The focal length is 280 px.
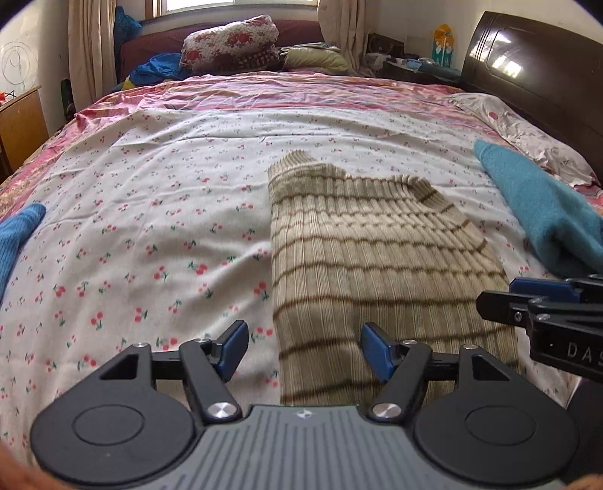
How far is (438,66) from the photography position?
3.943ft

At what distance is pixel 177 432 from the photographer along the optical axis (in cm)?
4.9

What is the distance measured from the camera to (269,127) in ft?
1.624

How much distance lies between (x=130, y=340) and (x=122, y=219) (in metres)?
0.151

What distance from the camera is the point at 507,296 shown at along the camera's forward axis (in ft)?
0.412

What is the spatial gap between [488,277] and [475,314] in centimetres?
4.0

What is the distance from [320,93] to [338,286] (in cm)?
75.1

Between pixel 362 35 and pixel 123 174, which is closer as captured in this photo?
pixel 123 174

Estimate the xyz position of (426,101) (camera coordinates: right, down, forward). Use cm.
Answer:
(45.1, -59.4, 84.3)

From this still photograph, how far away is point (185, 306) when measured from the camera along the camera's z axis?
21.2 cm

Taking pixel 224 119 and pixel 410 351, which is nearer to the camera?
pixel 410 351

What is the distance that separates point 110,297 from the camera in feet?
0.688

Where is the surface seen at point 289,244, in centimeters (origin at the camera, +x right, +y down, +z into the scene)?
(-1.1, -1.3, 20.4)

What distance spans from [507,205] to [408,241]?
30.8 cm

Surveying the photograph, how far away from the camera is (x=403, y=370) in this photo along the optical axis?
3.13 inches

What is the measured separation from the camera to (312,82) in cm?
84.9

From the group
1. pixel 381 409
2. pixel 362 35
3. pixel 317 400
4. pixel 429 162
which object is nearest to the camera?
pixel 381 409

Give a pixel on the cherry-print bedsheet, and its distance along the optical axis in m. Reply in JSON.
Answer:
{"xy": [151, 226], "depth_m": 0.261}
